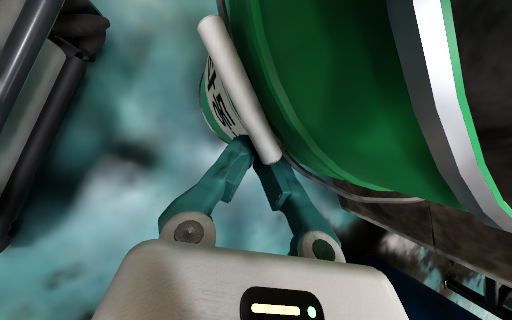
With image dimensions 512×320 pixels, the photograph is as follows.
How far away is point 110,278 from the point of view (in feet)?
1.13

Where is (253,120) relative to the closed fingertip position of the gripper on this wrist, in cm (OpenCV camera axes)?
(-0.1, -1.2, -3.6)

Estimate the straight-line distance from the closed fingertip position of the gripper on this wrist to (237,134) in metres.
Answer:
0.10

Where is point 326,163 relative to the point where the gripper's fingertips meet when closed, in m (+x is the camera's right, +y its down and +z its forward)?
(0.039, 0.008, -0.024)

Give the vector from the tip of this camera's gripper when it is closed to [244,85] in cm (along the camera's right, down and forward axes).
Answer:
(-0.5, -2.7, -4.0)

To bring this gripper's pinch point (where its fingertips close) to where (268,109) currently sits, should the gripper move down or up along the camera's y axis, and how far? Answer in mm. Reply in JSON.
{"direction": "up", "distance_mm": 23}

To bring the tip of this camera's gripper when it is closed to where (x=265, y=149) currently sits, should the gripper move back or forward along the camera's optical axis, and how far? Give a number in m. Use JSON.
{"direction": "back", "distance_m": 0.031}

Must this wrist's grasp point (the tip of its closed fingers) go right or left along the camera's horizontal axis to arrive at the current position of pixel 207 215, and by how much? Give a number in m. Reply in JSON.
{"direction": "left", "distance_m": 0.019}

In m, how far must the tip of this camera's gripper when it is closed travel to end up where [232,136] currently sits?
0.14

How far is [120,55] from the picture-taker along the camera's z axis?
0.31m

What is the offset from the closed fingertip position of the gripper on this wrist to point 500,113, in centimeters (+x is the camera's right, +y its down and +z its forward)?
(18.9, -2.9, 1.8)

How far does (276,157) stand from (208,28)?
6.3 cm

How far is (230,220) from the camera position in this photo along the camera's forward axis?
41.9cm

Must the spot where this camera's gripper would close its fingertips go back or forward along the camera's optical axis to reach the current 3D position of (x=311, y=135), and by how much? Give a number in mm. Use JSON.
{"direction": "back", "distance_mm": 33}

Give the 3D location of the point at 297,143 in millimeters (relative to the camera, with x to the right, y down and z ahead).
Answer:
(25, -10, 109)

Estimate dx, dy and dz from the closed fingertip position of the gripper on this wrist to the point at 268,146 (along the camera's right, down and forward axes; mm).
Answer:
(7, 0, -31)

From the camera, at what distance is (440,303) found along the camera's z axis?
0.43m

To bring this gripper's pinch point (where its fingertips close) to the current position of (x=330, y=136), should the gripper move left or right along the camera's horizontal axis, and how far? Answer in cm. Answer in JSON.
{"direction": "right", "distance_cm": 3.2}
